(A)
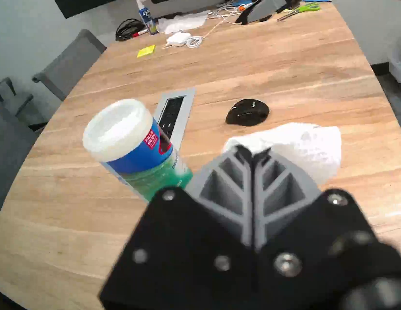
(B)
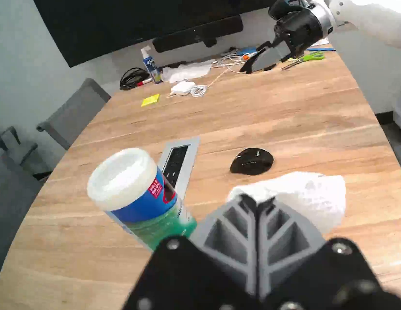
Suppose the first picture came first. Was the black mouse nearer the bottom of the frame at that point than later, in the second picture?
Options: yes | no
no
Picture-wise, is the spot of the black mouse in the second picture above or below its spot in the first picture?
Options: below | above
below
